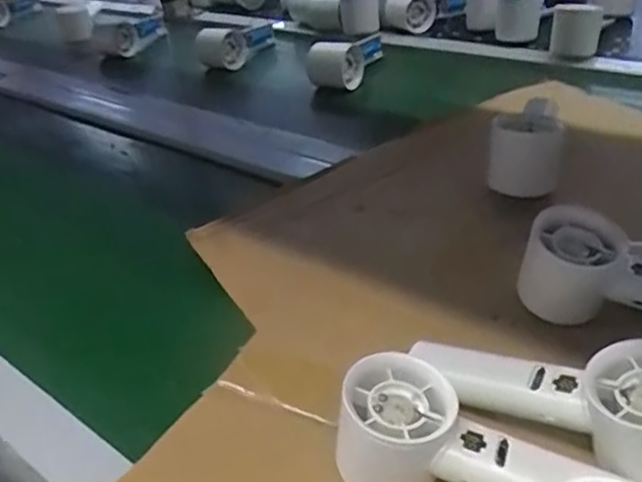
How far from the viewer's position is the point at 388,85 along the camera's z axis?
0.919 meters

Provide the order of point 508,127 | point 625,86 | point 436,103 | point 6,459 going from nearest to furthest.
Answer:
point 6,459 → point 508,127 → point 625,86 → point 436,103

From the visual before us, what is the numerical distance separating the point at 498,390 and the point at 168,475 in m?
0.184

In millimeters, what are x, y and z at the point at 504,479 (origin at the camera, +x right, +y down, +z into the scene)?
(87, 114, 301)

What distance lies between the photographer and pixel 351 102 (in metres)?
0.838

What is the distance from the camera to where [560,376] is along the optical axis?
0.335 m

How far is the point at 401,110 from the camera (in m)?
0.905

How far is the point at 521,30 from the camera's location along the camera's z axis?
91.6 centimetres

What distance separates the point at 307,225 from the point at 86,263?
0.529 meters

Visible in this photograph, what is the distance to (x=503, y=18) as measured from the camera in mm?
914

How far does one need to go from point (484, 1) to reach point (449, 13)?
0.089 metres

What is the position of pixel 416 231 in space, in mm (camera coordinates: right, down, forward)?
(80, -8, 532)

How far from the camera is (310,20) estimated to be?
3.836 feet

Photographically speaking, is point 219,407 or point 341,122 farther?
point 341,122

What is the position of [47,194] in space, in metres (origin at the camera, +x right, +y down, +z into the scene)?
(-0.391, -0.066, 0.903)

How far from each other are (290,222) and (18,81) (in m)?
0.743

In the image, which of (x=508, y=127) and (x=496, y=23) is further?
(x=496, y=23)

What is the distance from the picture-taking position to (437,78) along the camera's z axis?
36.63 inches

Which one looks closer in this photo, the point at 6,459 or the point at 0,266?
the point at 6,459

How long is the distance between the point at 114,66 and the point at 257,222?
70.1cm

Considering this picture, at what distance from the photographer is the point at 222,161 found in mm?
718

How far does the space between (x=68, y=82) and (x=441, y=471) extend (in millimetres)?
882

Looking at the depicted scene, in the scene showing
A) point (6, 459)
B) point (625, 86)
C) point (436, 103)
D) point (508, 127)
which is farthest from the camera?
point (436, 103)
